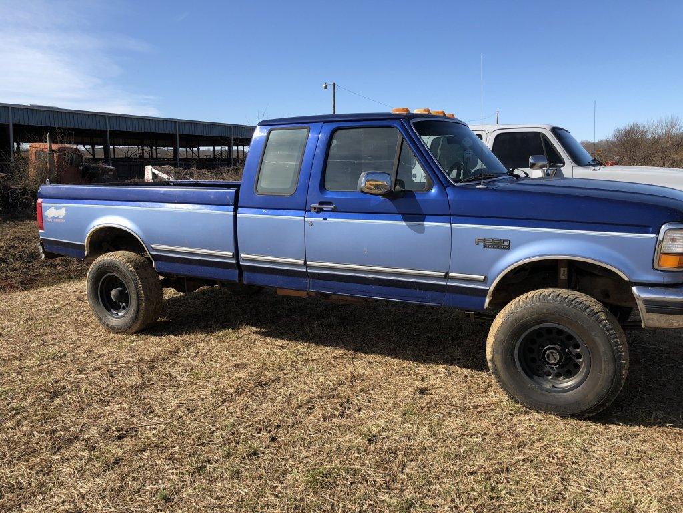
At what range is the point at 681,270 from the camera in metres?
3.06

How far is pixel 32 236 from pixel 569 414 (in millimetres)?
10248

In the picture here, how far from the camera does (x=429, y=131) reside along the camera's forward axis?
404cm

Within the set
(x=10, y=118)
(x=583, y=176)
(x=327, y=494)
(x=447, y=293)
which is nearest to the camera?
(x=327, y=494)

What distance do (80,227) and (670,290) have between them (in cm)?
537

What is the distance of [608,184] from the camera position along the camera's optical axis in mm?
3838

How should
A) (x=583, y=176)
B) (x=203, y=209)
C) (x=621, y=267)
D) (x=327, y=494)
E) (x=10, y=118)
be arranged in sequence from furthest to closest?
1. (x=10, y=118)
2. (x=583, y=176)
3. (x=203, y=209)
4. (x=621, y=267)
5. (x=327, y=494)

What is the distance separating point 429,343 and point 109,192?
11.8 ft

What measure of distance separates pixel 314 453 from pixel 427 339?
2204mm

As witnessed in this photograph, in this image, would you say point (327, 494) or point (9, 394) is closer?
point (327, 494)

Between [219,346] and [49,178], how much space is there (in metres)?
12.1

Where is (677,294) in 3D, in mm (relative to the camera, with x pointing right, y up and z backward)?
(2080, -238, -3064)

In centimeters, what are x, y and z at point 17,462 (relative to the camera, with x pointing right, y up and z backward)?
(-194, -123, -296)

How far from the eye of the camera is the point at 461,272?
3629 millimetres

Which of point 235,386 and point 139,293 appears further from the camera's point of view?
point 139,293

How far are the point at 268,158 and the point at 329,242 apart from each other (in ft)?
3.37

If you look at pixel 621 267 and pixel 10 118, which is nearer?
pixel 621 267

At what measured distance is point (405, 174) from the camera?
12.7 ft

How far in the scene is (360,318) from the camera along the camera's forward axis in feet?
18.2

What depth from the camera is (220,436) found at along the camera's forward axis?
3199mm

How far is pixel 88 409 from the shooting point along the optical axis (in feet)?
11.8

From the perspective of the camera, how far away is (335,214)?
4.03 meters

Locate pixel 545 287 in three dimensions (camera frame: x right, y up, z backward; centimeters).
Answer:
(158, -24, -383)
